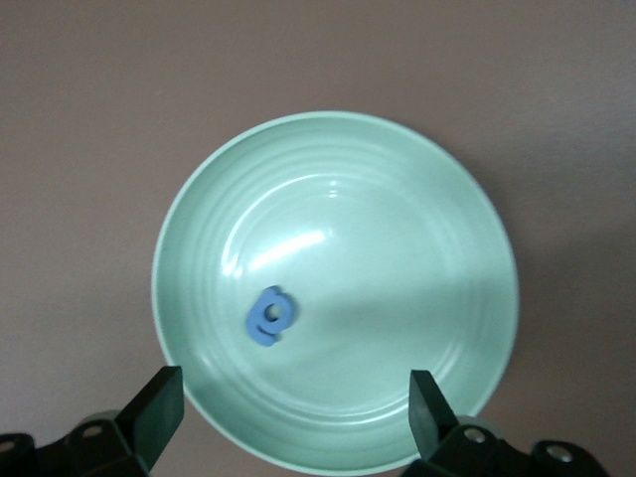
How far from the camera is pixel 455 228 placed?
0.206 meters

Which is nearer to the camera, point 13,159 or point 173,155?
point 173,155

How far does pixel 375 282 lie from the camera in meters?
0.223

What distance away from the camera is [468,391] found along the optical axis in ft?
0.659

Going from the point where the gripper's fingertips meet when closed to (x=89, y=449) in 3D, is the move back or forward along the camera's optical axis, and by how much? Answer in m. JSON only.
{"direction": "back", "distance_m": 0.068}

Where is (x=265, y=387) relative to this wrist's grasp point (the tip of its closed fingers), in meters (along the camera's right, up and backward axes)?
(-0.024, -0.027, -0.073)

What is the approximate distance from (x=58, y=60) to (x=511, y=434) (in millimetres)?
371

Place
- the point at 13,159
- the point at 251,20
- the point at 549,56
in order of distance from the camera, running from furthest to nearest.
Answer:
the point at 13,159, the point at 251,20, the point at 549,56

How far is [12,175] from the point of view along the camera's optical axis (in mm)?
268

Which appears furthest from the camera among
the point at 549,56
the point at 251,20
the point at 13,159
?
the point at 13,159

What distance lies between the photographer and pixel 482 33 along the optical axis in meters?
0.210

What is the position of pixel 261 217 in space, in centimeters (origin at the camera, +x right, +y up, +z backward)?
(-3.6, 1.5, -23.1)

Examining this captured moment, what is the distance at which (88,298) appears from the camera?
0.263 m

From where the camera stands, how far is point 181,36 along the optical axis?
9.44 inches

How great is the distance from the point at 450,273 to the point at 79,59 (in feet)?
0.894

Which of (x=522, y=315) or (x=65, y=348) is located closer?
(x=522, y=315)

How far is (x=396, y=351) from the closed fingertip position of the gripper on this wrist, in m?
0.079

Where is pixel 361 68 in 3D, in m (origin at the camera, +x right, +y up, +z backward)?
(0.023, 0.101, -0.222)

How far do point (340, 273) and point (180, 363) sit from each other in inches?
4.27

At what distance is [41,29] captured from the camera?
0.841ft

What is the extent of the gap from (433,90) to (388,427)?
19.3 centimetres

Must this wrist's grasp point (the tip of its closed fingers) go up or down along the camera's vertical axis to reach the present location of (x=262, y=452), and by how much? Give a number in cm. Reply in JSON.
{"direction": "down", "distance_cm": 5.8}

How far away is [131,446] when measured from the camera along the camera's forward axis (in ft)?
0.353

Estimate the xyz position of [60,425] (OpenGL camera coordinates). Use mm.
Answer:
(-188, -132, -274)

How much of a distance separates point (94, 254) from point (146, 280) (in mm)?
42

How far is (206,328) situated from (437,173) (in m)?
0.163

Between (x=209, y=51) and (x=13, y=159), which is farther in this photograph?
(x=13, y=159)
